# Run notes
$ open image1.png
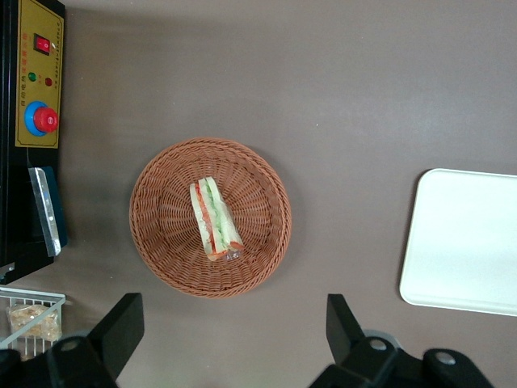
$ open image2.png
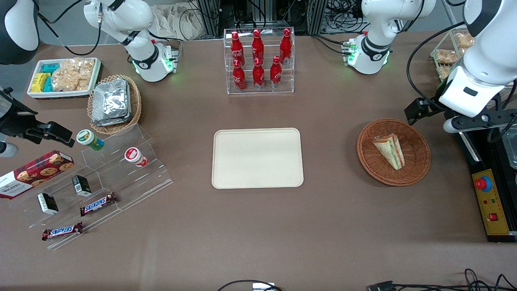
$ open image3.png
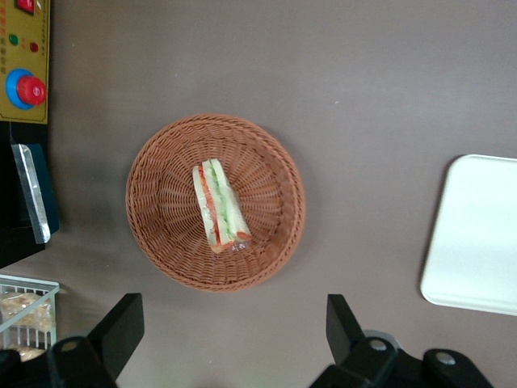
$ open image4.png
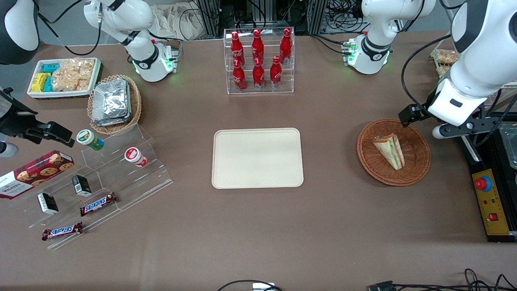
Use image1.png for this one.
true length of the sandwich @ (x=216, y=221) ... 163mm
